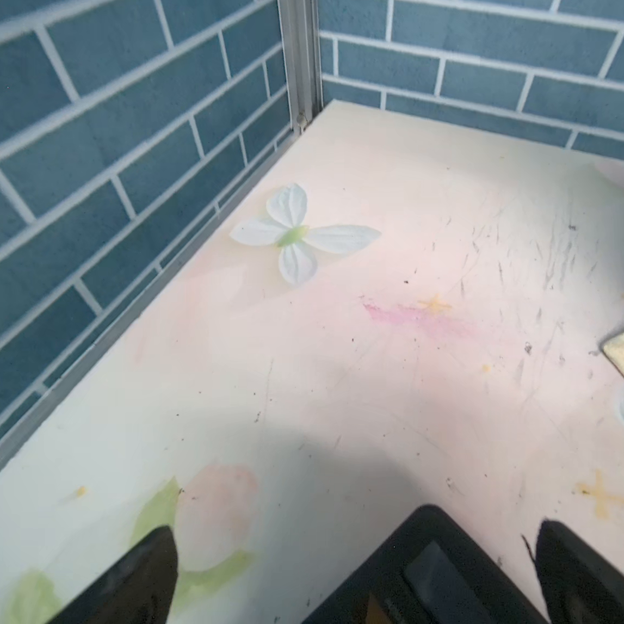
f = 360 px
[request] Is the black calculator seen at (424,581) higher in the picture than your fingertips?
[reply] No.
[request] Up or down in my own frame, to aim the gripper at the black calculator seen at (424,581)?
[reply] The gripper should go down.
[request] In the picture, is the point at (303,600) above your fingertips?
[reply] No.
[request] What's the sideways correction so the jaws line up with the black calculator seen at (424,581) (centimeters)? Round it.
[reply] 3 cm to the right or so.
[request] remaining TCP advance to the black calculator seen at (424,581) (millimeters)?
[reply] That'd be 18 mm.
